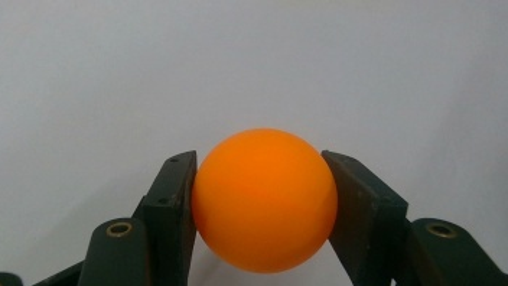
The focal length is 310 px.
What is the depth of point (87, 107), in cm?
16.1
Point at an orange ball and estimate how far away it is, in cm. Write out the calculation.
Location: (263, 188)
Opposite edges: (192, 200), (336, 200)
Size in pixels = 336 - 192 = 144 px
Real size ≈ 4.1 cm
Depth = focal length * real size / size in pixels = 310 * 4.1 / 144 = 8.8 cm
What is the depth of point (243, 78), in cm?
18.2
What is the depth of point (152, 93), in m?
0.170
